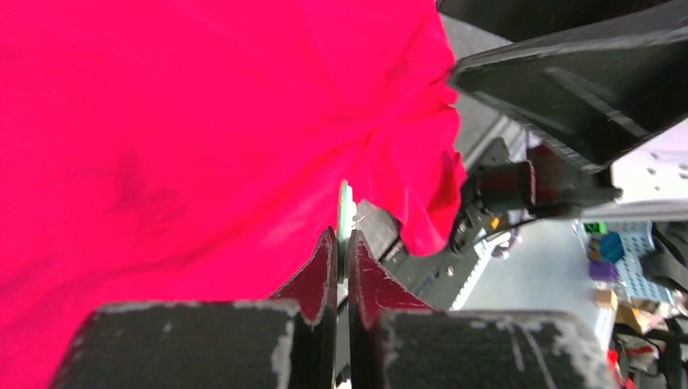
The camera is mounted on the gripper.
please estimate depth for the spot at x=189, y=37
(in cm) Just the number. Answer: 24.7
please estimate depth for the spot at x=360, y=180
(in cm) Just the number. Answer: 33.7
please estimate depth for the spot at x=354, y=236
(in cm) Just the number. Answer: 13.2
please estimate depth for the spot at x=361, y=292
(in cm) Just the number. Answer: 8.3
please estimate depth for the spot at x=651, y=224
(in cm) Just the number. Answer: 72.9
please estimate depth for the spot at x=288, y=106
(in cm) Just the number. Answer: 29.5
